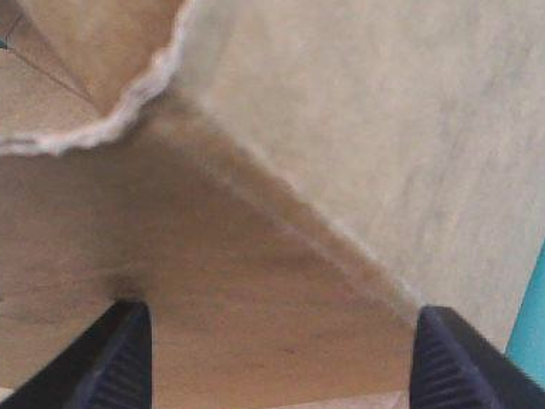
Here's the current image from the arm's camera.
**I want to know how far the spot at (119, 392) is from the camera.**
10.2cm

**Estimate how far from the lens the spot at (454, 254) is.**
14.7cm

**From where the camera stands, is the spot at (507, 229) or the spot at (436, 367) closer?**
the spot at (436, 367)

**what is distance between the spot at (454, 254) and the spot at (288, 256)**
5.7cm

**Estimate, in the real 3D scene, the distance from the spot at (92, 342) to the spot at (507, 229).**
11.3cm

**What is the direct line distance between the spot at (119, 392) and the spot at (366, 210)?**
4.5cm

**How far from the camera would you say the spot at (366, 210) is?**
10.9cm

